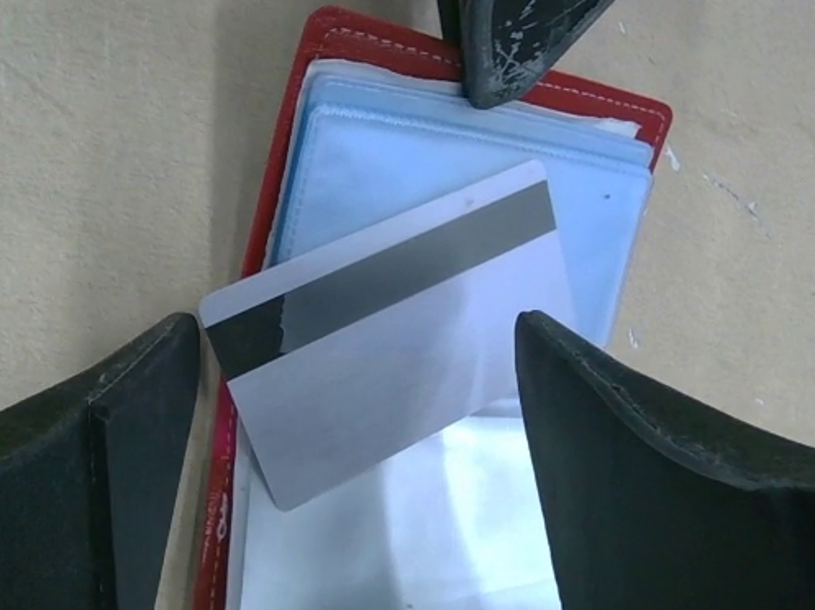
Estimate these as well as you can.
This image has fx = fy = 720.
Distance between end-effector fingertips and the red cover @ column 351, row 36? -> 2.3 in.
